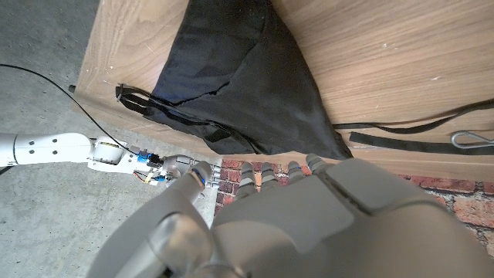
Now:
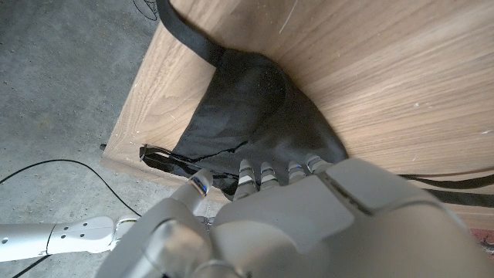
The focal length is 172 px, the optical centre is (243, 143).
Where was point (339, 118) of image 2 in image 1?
[316, 58]
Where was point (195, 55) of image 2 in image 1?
out of view
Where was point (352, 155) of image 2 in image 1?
[325, 101]
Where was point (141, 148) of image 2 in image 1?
[117, 88]
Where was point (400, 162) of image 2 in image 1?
[366, 109]
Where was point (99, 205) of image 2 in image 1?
hidden
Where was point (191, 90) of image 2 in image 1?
[169, 14]
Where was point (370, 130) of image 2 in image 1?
[343, 73]
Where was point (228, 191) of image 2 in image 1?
[209, 139]
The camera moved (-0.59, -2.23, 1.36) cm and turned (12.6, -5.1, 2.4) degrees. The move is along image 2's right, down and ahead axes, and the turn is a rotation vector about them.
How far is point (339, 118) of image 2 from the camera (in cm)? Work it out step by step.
Match in image 1: (316, 58)
Lens distortion: small, but non-square pixels can throw off triangulation
Depth by eye: about 17.1 cm
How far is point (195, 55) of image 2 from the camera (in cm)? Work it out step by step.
Match in image 1: out of view, so can't triangulate
Depth by eye: about 14.2 cm
